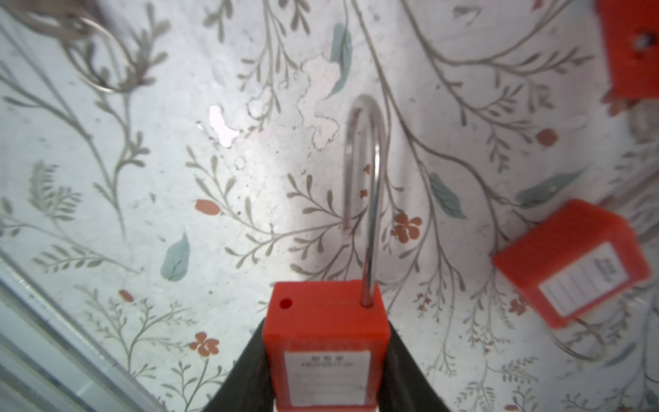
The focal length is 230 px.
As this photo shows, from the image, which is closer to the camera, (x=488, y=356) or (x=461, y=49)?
(x=461, y=49)

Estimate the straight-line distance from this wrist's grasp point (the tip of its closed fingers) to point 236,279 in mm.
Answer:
52

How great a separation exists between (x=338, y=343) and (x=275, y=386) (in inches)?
1.14

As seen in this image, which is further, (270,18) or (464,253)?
(464,253)

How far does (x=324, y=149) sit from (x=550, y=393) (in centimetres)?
23.3

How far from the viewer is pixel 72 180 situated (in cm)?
9.6

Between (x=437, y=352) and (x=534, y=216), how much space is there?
0.311ft

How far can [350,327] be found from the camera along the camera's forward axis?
0.070 m

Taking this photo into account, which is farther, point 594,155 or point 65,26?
point 594,155

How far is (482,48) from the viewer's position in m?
0.082

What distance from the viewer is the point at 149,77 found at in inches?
3.26

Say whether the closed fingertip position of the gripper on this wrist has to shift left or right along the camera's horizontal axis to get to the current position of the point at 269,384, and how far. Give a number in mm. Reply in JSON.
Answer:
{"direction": "left", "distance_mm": 19}

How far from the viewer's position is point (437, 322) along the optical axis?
135mm

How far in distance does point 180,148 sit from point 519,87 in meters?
0.134

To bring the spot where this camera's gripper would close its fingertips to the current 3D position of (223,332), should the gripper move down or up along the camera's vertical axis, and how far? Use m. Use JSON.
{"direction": "down", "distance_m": 0.021}

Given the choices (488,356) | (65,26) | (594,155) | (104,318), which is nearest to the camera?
(65,26)

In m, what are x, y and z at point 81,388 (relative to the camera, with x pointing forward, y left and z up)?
(0.148, 0.158, -0.114)

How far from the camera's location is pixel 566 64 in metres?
0.085

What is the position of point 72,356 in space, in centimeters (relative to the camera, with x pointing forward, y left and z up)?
(13.8, 15.2, -8.8)

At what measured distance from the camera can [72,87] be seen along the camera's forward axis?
0.273ft

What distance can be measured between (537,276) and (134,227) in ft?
0.591

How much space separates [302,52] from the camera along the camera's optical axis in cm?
8.1

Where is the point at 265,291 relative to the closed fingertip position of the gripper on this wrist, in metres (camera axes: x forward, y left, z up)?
(0.027, 0.031, 0.005)

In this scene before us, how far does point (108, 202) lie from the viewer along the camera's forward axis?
0.330ft

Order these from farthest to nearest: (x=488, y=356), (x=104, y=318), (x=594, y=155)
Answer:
(x=488, y=356) → (x=104, y=318) → (x=594, y=155)

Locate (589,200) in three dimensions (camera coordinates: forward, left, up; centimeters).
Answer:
(10.7, -12.2, -0.1)

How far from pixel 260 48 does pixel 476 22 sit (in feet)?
0.246
